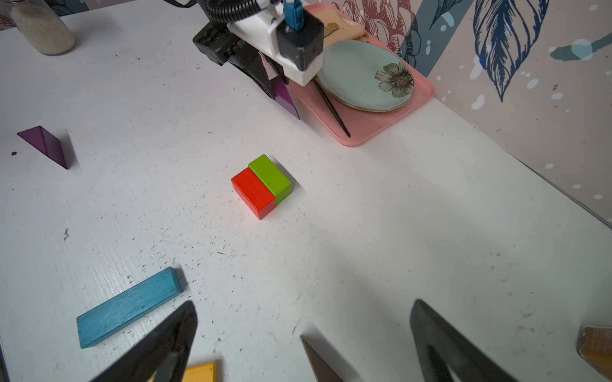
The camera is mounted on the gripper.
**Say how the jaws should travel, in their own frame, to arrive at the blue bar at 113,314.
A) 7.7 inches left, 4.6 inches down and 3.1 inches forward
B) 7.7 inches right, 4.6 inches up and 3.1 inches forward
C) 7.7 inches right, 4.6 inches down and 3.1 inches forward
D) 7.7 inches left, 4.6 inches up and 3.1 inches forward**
A) 7.7 inches left, 4.6 inches down and 3.1 inches forward

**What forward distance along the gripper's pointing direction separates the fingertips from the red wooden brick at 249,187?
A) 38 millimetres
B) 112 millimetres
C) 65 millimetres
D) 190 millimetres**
D) 190 millimetres

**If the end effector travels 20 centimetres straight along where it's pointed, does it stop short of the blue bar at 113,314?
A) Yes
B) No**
B) No

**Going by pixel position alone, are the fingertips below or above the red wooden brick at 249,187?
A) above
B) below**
B) below

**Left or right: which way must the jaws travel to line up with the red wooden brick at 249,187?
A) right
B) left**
B) left

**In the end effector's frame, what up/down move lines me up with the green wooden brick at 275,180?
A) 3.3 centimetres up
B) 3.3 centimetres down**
B) 3.3 centimetres down

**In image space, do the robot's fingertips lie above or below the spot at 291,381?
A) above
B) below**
A) above

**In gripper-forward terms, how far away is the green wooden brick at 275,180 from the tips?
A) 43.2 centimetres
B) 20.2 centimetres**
B) 20.2 centimetres

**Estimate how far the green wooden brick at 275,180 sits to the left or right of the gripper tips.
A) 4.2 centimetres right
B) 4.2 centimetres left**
B) 4.2 centimetres left

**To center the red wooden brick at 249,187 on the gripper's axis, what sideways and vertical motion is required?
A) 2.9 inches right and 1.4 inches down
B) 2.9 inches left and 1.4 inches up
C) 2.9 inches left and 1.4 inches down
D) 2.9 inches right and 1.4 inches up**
C) 2.9 inches left and 1.4 inches down

